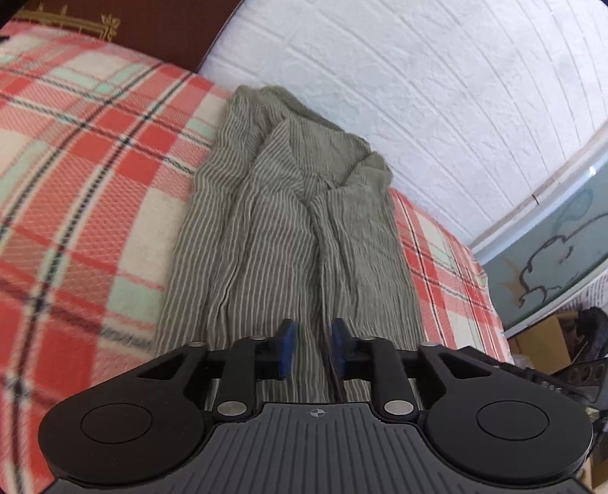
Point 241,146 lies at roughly 10.6in from the camera.
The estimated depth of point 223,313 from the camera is 6.2in.
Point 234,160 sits 9.7in from the camera.
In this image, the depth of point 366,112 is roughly 17.7in.
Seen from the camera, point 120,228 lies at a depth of 6.2in.
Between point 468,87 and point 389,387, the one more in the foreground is point 389,387.
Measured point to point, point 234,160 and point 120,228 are 5.0in apart.
